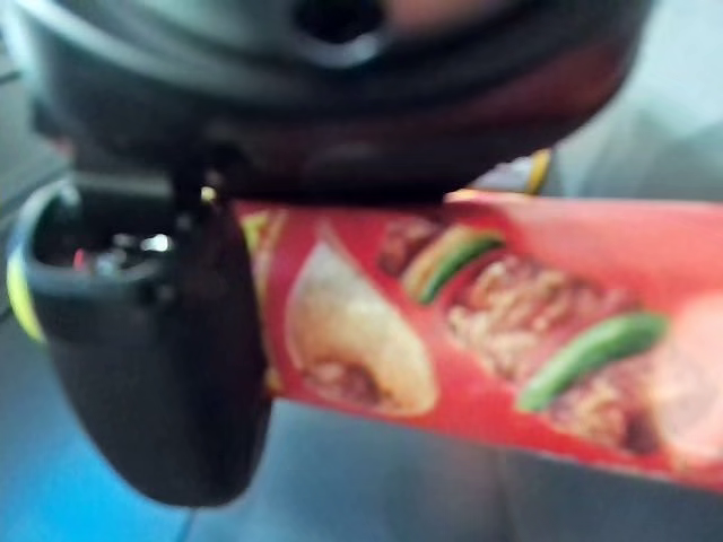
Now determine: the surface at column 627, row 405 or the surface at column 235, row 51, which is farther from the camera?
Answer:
the surface at column 627, row 405
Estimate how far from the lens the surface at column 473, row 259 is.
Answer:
~2.8 in
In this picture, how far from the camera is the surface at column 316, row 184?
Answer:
~2.7 in
